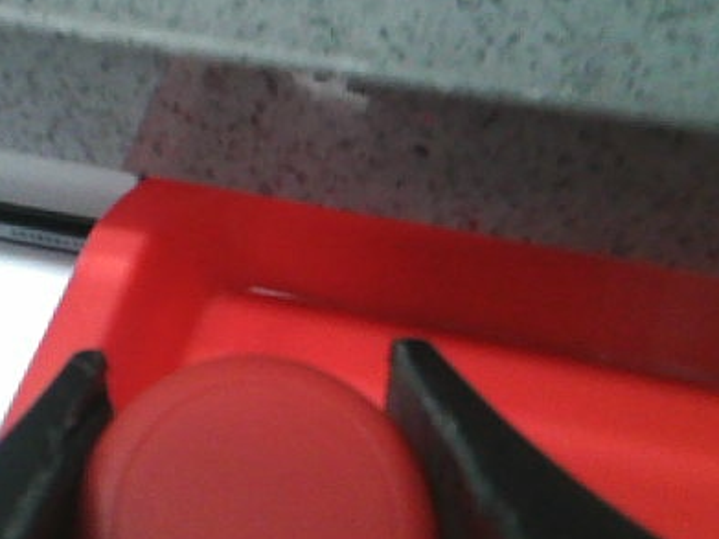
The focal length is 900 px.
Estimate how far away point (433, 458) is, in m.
0.09
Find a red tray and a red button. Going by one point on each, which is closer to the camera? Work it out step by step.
Red tray: pixel (679, 390), depth ≈ 20.2 cm
Red button: pixel (258, 501), depth ≈ 8.7 cm
Comparison: 8.7 < 20.2
Answer: red button
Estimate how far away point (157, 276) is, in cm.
20.9
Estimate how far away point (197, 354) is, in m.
0.22
